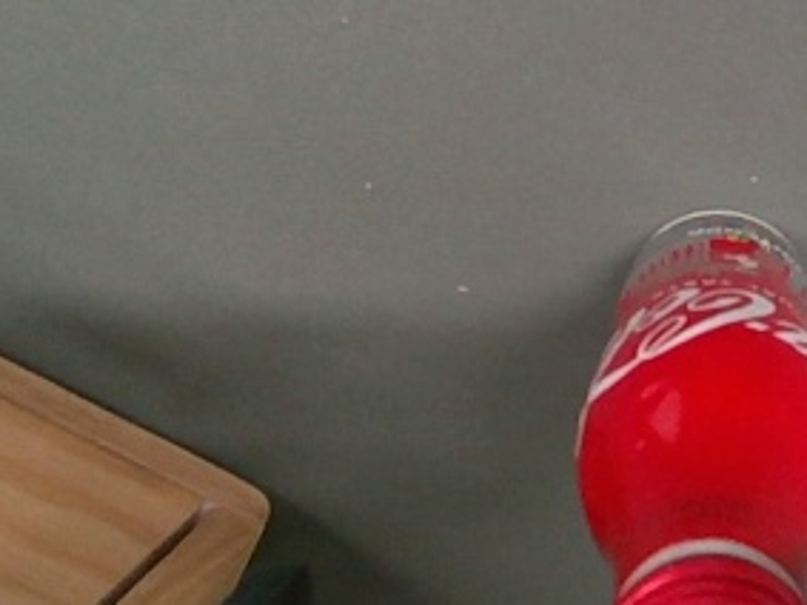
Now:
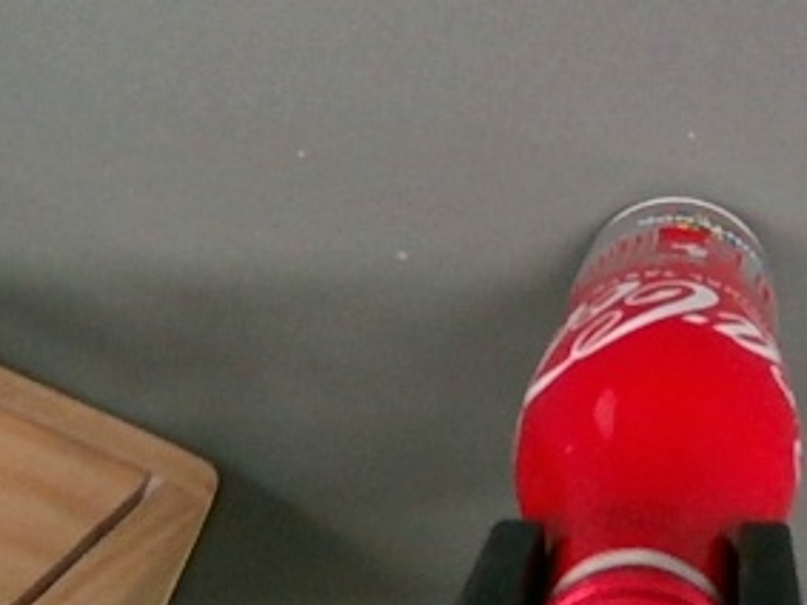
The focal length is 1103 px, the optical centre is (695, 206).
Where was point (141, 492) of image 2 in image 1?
[196, 517]
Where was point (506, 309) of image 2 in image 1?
[563, 346]
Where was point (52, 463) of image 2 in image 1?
[111, 485]
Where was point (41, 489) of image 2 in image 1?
[100, 510]
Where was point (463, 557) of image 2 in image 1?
[508, 595]
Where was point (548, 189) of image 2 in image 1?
[611, 228]
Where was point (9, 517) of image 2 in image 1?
[71, 537]
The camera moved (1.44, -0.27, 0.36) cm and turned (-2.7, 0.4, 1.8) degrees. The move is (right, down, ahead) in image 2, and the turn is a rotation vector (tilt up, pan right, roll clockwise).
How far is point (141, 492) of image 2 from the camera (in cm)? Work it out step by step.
In image 1: (196, 517)
Lens distortion: small
Without the rotation = (196, 517) rotated by (2.7, -0.4, -1.8) degrees = (202, 478)
Shift in x = 202 - 141 = 61 px
Pixels from centre = 202 - 695 = -493 px
Depth = (focal length * move right - pixels from centre * move ahead) / shift = (1103 * 1.44 - (-493) * 0.36) / 61 = (1588.32 - (-177.48)) / 61 = 1765.8 / 61 = 28.9 cm
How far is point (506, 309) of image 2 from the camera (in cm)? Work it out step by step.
In image 1: (563, 346)
Lens distortion: small
Without the rotation = (563, 346) rotated by (2.7, -0.4, -1.8) degrees = (559, 298)
Shift in x = 559 - 506 = 53 px
Pixels from centre = 559 - 695 = -136 px
Depth = (focal length * move right - pixels from centre * move ahead) / shift = (1103 * 1.44 - (-136) * 0.36) / 53 = (1588.32 - (-48.96)) / 53 = 1637.28 / 53 = 30.9 cm
